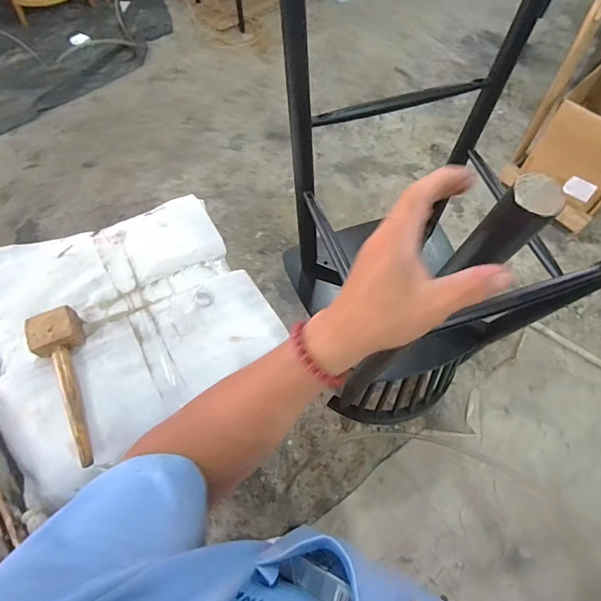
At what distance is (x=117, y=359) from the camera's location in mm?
753

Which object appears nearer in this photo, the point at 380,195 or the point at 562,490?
the point at 562,490

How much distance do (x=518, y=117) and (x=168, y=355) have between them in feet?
7.229

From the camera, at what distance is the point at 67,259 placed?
0.869m

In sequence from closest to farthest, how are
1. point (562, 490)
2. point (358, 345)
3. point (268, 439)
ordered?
point (358, 345) < point (268, 439) < point (562, 490)

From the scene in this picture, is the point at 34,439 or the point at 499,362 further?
the point at 499,362

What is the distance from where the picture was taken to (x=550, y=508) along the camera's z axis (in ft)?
4.227

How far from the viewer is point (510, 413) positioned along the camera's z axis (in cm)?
141.4

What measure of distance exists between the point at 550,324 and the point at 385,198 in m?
0.883

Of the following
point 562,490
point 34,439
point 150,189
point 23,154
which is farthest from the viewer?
point 23,154

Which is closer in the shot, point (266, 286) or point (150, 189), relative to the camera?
point (266, 286)

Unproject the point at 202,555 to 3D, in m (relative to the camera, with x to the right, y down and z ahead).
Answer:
(-0.061, 0.160, 0.267)

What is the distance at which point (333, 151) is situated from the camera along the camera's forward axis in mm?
2124

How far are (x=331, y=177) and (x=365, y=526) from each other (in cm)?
143.9

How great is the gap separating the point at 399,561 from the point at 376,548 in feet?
0.223

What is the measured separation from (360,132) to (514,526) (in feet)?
5.885

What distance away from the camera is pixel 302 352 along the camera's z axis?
1.056ft

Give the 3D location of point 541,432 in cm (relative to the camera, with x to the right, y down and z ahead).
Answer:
(78.6, 43.0, 139.6)

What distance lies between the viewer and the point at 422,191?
0.285 meters

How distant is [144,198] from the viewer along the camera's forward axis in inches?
71.77

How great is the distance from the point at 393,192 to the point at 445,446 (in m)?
1.167

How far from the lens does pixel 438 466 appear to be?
4.388 ft

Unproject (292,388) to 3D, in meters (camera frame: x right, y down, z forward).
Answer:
(-0.006, 0.069, 0.336)
